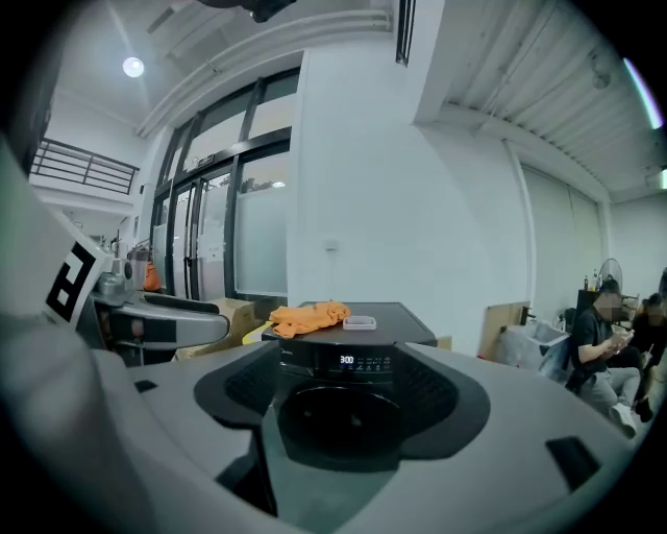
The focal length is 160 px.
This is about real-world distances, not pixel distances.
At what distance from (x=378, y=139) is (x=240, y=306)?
2043 millimetres

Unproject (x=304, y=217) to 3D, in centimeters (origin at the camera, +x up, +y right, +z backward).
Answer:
(40.9, -22.8, -128.5)

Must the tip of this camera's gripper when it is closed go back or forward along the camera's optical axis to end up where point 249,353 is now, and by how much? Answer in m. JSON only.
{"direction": "back", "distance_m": 0.038}

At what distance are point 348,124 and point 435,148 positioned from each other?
822 millimetres

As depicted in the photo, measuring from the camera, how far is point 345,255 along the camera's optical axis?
4.039ft

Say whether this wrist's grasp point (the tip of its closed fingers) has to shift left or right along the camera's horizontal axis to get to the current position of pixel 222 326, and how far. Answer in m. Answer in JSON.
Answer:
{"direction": "left", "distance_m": 0.089}

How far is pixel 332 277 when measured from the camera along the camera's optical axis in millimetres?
1250

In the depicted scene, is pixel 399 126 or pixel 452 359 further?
pixel 399 126

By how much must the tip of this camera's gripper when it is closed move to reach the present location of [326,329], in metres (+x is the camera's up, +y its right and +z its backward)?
(-0.184, -0.012, -0.458)

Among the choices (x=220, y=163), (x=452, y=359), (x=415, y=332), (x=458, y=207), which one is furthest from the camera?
(x=220, y=163)

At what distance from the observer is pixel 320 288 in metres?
1.266

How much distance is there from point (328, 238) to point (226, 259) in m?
1.397

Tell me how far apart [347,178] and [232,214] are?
1495mm

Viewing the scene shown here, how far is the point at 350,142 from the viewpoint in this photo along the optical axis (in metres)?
1.186

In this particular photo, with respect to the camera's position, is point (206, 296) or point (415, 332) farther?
point (206, 296)

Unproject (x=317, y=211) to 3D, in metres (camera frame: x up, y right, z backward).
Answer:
(0.455, -0.121, -1.265)

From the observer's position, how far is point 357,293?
1.215m

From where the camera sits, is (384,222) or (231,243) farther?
(231,243)

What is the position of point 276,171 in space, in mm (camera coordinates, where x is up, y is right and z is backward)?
(1143, -668, -1684)

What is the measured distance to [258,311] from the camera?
1.770 m

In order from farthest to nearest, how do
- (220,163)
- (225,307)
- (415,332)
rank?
(220,163) → (225,307) → (415,332)

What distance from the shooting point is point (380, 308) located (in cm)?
81.4

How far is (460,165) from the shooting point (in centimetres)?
102.3

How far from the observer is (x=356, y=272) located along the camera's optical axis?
3.990ft

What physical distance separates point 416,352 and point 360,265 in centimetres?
115.9

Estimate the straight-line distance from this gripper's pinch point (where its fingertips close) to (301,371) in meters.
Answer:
0.486

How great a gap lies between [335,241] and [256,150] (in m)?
1.707
